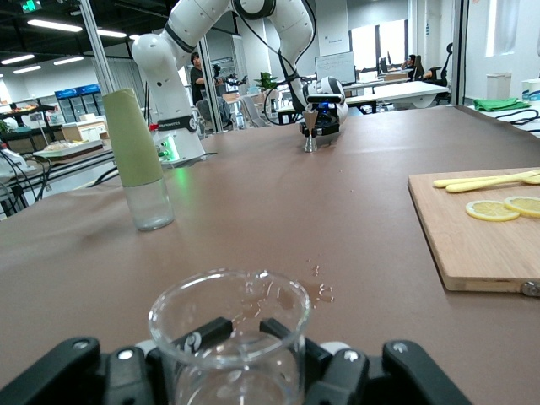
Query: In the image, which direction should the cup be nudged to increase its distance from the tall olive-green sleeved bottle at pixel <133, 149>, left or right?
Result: right
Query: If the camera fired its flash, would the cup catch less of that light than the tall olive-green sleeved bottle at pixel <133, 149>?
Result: no
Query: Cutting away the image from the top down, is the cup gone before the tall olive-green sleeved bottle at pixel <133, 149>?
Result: no
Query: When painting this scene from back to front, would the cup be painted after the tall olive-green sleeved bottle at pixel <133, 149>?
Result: yes
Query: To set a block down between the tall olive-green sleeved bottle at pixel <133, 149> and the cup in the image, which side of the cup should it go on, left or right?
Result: left
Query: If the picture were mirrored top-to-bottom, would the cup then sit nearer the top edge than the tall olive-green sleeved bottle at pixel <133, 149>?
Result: yes
